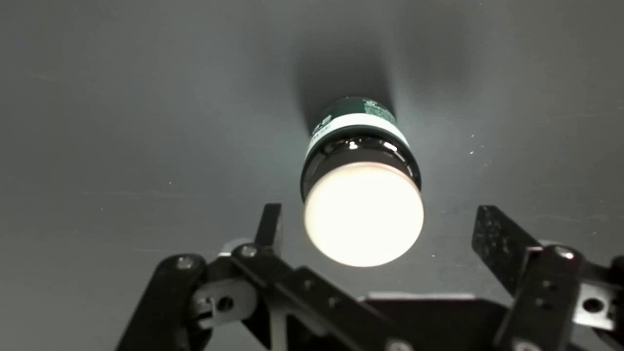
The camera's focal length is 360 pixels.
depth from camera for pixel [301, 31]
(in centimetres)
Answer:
roughly 24.2cm
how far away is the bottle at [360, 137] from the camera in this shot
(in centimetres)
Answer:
roughly 18.3cm
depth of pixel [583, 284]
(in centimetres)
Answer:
roughly 10.9cm
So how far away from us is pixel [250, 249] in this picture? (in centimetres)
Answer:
roughly 11.4cm
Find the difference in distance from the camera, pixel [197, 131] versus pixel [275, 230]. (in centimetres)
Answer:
roughly 14.8cm
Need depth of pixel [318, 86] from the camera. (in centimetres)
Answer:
roughly 25.6cm
